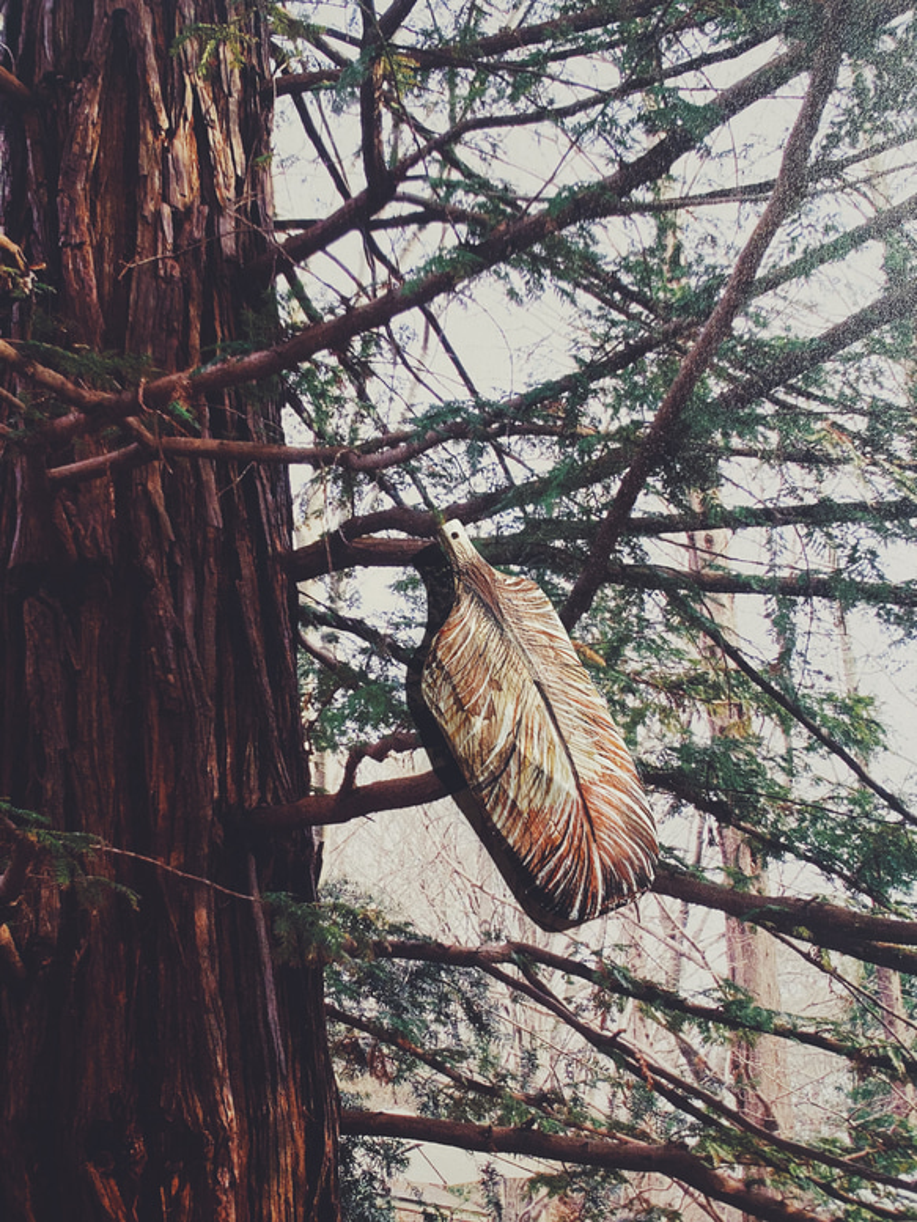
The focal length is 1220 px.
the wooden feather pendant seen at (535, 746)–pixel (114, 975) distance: 65.3 centimeters
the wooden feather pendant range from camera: 87.4 centimeters
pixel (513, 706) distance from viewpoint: 88.5 centimeters
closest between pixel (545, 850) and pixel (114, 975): pixel (545, 850)
